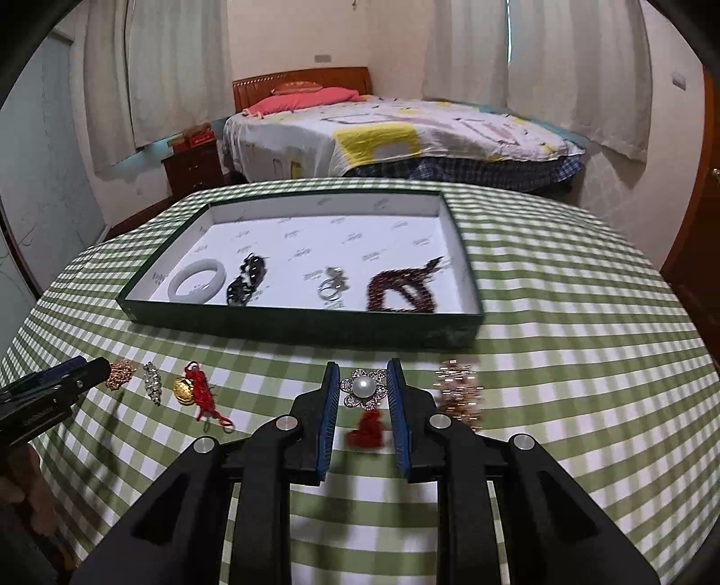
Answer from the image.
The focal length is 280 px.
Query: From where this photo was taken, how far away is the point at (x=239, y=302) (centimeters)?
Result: 22.2 centimeters from the camera.
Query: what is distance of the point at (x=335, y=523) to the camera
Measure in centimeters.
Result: Close to 10.7 centimeters.
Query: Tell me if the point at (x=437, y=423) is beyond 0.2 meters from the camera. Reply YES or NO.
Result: NO
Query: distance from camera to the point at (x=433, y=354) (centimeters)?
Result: Approximately 18.4 centimeters.
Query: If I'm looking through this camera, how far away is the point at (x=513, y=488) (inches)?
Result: Roughly 2.0 inches.
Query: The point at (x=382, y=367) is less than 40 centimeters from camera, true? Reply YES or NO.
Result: YES
